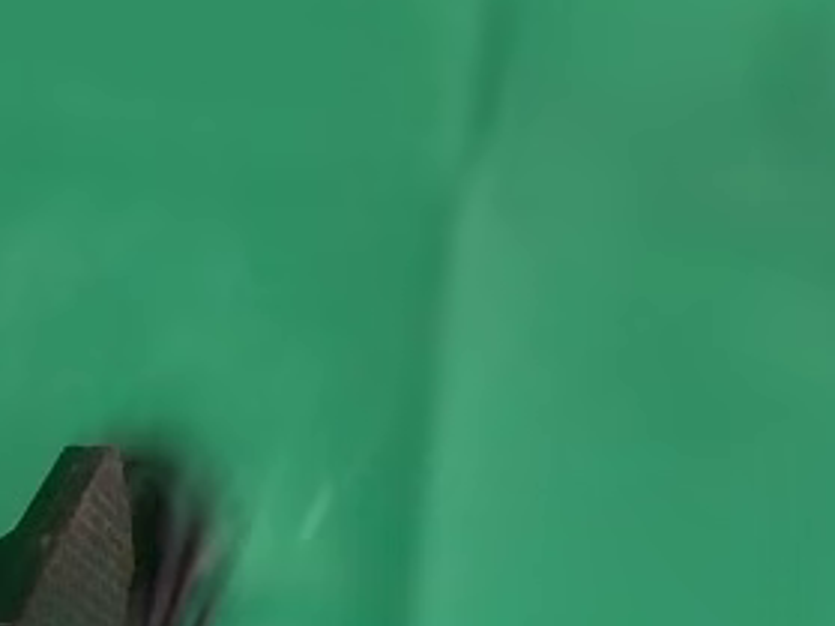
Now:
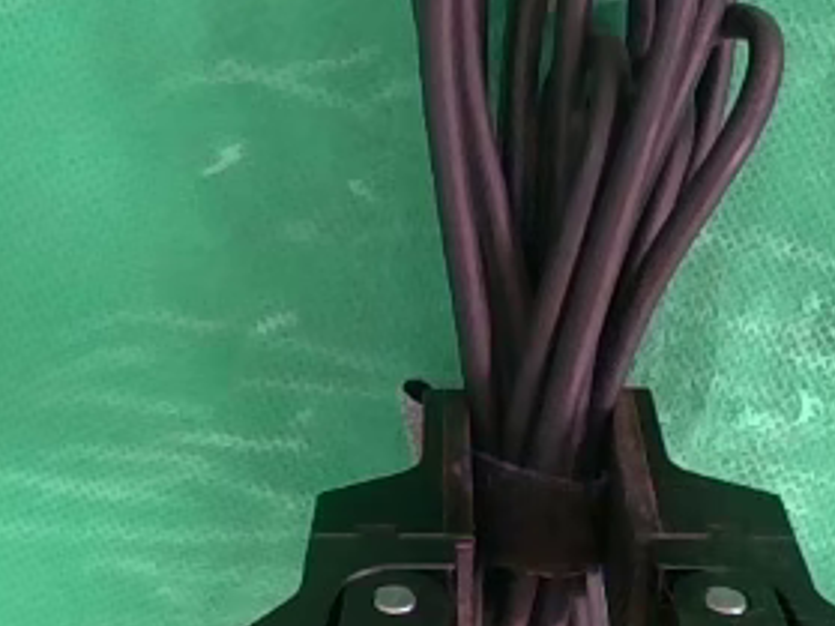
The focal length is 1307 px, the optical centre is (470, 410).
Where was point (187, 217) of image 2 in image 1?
out of view
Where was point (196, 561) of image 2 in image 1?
out of view
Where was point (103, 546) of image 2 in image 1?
out of view
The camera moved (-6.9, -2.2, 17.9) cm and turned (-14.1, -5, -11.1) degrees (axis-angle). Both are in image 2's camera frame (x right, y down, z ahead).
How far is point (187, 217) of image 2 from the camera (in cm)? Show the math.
In image 1: out of view, so can't triangulate
Depth ~ 16.4 cm
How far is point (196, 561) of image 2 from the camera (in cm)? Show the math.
In image 1: out of view, so can't triangulate
Depth ~ 17.7 cm
